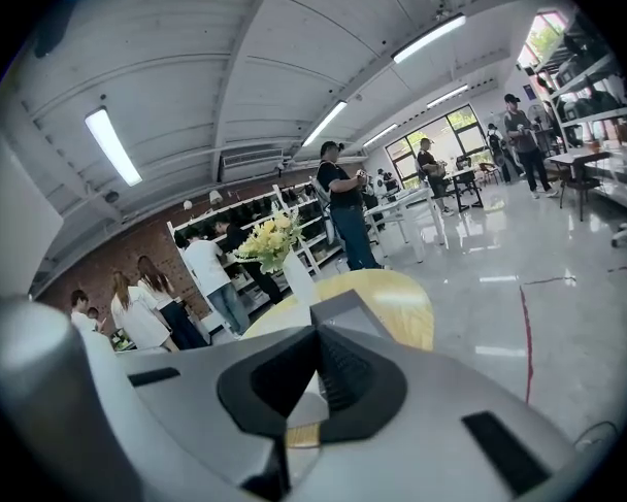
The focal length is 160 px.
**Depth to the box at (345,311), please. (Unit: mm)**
381mm

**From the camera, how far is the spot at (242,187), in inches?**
122.0in

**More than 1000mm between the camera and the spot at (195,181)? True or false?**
true

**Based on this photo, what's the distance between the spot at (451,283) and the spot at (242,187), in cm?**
381.7cm

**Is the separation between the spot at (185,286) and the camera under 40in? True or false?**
false

